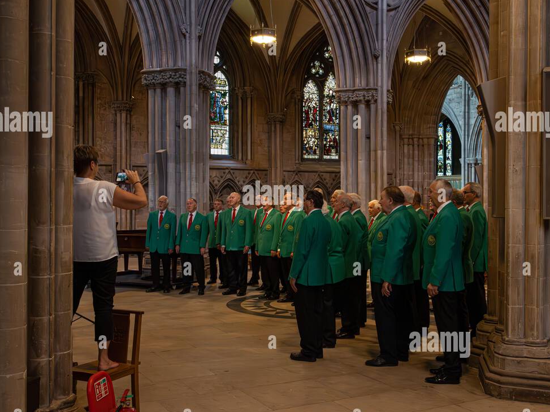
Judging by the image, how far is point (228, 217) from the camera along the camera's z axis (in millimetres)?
10700

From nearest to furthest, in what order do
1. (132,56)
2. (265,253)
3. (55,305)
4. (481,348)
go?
(55,305), (481,348), (265,253), (132,56)

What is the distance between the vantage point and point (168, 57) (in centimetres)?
1320

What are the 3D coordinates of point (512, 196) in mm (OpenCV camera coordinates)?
(1726, -71, 4825)

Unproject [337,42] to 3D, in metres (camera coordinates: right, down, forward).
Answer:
(1.44, -3.80, 15.44)

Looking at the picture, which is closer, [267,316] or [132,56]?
[267,316]

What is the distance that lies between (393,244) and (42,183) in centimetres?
324

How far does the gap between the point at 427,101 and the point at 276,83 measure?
6269 mm

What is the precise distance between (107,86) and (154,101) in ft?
25.2

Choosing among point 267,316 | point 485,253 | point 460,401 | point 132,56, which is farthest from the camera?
point 132,56

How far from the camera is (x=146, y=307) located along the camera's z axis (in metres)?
8.89

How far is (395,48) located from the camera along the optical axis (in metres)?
16.2

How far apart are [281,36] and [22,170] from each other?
1852 centimetres

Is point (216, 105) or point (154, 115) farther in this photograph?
point (216, 105)

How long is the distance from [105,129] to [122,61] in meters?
2.12

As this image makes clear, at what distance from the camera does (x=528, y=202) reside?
4758 millimetres

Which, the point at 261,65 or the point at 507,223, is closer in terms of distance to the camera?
the point at 507,223

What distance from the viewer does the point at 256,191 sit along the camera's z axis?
827 inches

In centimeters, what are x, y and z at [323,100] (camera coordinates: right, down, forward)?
(165, -362, 2287)

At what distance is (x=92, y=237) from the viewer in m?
3.98

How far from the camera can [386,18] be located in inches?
620

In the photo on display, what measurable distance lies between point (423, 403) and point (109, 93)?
17.5 metres

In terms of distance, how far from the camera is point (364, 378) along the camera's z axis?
5.25 meters
